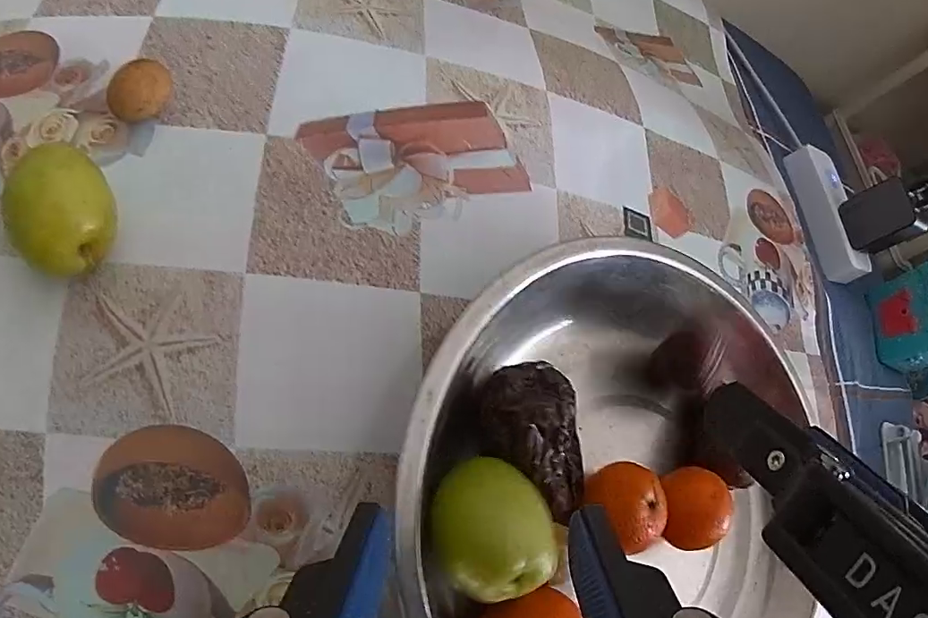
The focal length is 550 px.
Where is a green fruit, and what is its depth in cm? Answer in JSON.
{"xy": [491, 527], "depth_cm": 15.4}
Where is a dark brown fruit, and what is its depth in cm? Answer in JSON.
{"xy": [526, 402], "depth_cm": 17.7}
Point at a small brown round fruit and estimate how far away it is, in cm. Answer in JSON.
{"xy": [139, 91], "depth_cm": 15.2}
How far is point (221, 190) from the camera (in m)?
0.178
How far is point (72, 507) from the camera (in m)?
0.132
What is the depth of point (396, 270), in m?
0.201
